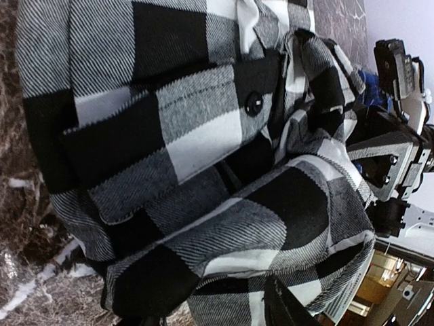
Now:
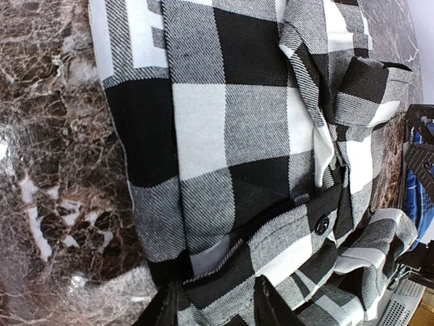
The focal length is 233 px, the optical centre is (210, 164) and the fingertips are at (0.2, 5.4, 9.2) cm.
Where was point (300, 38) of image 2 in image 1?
out of view
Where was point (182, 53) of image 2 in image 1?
out of view
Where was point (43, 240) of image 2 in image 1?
out of view
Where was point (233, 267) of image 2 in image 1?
[134, 124]
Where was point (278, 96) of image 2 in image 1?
out of view
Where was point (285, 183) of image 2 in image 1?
[203, 42]
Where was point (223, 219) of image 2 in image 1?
[121, 61]
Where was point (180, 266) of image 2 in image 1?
[61, 116]
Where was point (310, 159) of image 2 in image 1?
[234, 28]
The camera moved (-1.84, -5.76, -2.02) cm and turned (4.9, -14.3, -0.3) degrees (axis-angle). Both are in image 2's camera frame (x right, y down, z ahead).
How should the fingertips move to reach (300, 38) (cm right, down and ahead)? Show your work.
In image 1: out of view, so can't triangulate
Depth by eye ≈ 9.3 cm
Right of the camera ≈ 4.2 cm
Down from the camera ≈ -5.9 cm
Offset = (right, down, depth) − fingertips = (4.2, -5.9, 9.3) − (0.2, 5.4, 9.2) = (4.0, -11.3, 0.1) cm
Would the fingertips close on that exact spot? no
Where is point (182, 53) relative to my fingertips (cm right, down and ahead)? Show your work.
In image 1: out of view, so can't triangulate
Depth by eye ≈ 7.9 cm
Right of the camera ≈ -1.1 cm
Down from the camera ≈ -4.0 cm
Offset = (right, down, depth) − fingertips = (-1.1, -4.0, 7.9) − (0.2, 5.4, 9.2) = (-1.3, -9.4, -1.3) cm
Would the fingertips close on that exact spot? no
